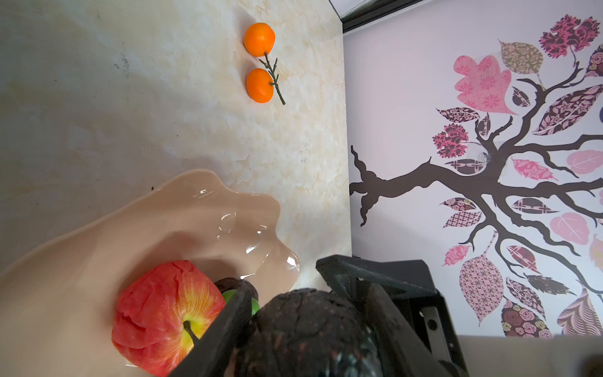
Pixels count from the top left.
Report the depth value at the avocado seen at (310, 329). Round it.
3 in
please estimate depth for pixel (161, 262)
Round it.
7 in
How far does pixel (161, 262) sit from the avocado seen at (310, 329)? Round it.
7 in
